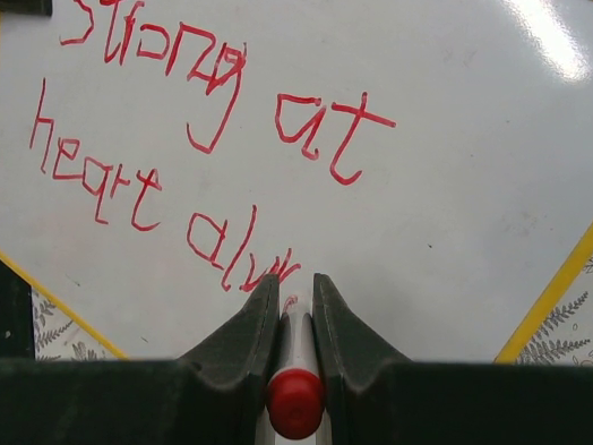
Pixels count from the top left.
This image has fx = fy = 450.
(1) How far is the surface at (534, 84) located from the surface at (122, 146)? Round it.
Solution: ~8 inches
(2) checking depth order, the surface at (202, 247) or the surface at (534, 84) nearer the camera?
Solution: the surface at (534, 84)
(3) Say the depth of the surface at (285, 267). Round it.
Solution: Maybe 9 inches.
